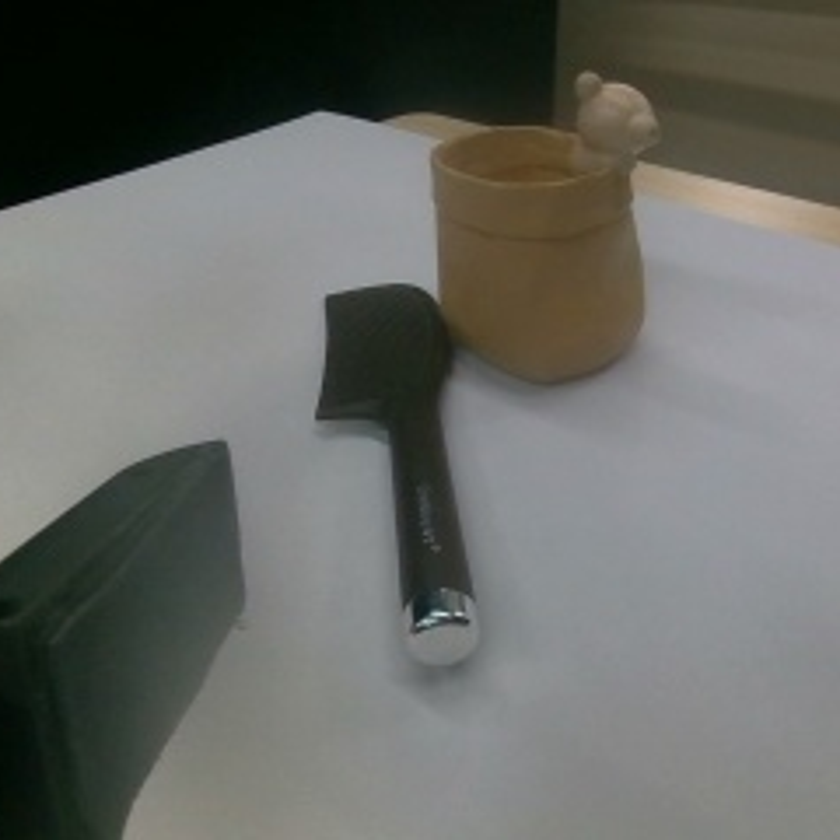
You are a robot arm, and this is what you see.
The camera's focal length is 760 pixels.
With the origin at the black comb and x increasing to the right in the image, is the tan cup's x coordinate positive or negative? positive
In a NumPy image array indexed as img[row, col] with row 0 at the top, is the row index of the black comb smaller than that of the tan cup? no
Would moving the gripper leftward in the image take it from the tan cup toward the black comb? yes
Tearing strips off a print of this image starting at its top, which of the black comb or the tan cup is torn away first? the tan cup
